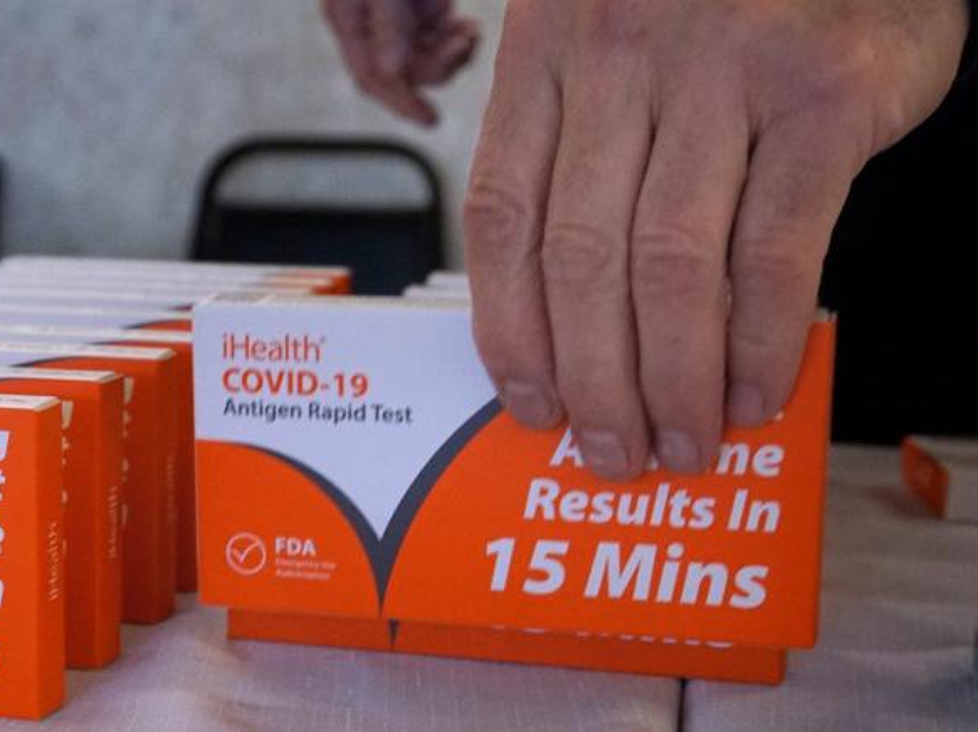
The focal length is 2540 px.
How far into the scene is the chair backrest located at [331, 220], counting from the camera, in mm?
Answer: 4495 mm
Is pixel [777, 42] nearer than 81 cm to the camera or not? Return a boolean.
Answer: false
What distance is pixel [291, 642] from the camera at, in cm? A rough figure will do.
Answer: 137 cm
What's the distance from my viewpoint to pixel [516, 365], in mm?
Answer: 1243 mm
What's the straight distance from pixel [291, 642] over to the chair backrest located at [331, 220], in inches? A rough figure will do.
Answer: 125 in
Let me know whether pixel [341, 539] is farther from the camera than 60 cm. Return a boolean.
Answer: true
